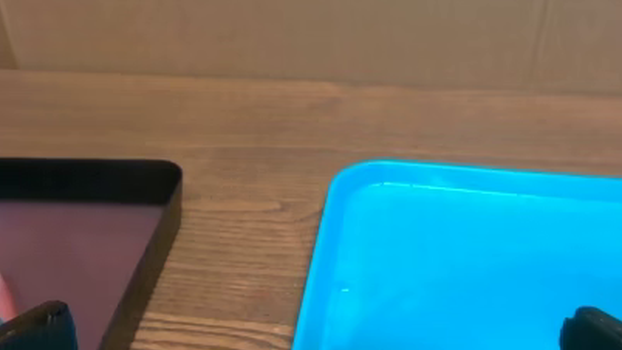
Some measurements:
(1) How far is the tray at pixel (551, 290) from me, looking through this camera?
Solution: 12.6 in
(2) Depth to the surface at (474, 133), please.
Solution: 19.7 in
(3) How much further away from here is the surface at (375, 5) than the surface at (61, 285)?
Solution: 9.4 in
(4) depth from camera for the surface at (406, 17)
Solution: 22.5 in
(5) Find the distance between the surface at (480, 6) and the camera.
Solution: 21.8 in
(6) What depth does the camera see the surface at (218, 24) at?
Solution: 23.9 in
